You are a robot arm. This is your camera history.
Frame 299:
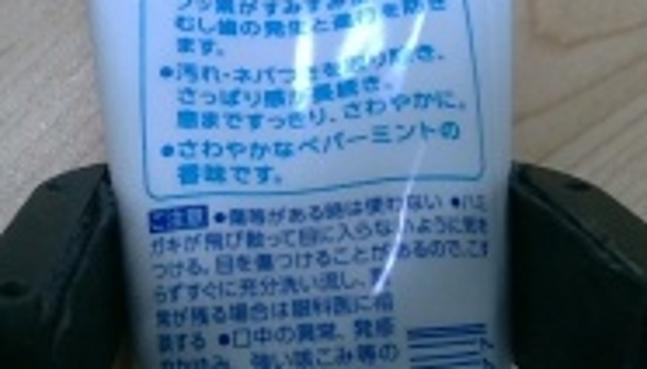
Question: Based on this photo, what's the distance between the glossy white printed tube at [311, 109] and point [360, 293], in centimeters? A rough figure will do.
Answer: about 2 cm

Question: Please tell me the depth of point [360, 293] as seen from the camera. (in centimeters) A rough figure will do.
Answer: about 8 cm

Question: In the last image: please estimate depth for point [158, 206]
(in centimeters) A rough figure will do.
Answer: about 8 cm

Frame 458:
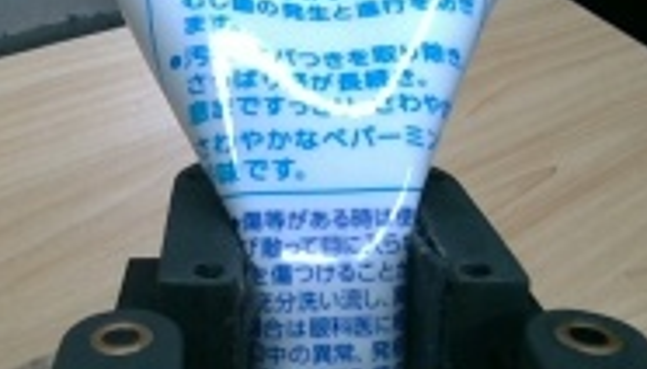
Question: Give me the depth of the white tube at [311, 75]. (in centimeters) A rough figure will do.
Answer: about 9 cm

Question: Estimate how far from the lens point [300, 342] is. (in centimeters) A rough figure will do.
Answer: about 9 cm

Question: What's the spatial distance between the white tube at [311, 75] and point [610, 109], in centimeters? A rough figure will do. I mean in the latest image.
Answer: about 34 cm

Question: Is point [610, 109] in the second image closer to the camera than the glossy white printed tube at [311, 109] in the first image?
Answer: no

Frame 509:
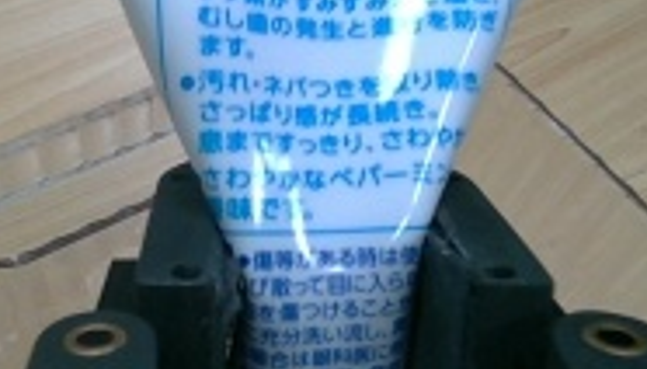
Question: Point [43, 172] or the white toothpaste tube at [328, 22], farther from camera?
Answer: point [43, 172]

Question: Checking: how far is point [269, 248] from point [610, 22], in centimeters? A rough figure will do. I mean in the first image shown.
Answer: about 7 cm

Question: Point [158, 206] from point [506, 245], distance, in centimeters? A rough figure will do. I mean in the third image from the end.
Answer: about 4 cm

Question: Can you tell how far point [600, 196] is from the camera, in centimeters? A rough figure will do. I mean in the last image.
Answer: about 27 cm

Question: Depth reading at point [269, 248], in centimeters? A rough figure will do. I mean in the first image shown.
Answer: about 8 cm

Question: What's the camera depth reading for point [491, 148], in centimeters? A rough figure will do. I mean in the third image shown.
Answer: about 28 cm

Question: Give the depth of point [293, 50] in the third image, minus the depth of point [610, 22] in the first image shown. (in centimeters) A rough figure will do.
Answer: -3 cm

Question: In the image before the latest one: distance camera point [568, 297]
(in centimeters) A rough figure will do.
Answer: about 30 cm

